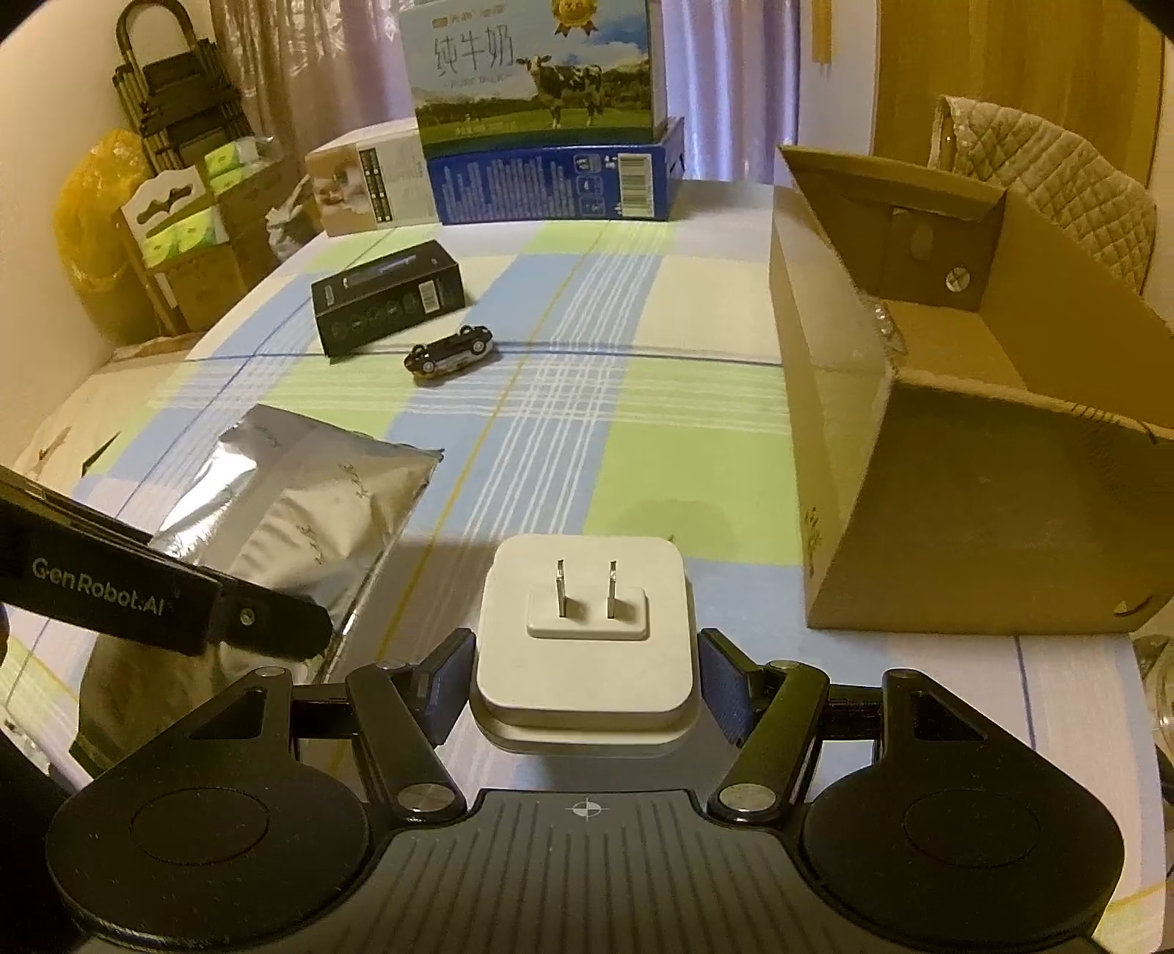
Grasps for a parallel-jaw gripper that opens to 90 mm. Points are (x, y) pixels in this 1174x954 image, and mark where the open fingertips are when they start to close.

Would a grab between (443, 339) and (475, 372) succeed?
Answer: Yes

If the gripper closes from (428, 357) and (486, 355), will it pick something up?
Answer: No

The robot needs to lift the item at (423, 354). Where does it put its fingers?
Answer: [[442, 335], [464, 382]]

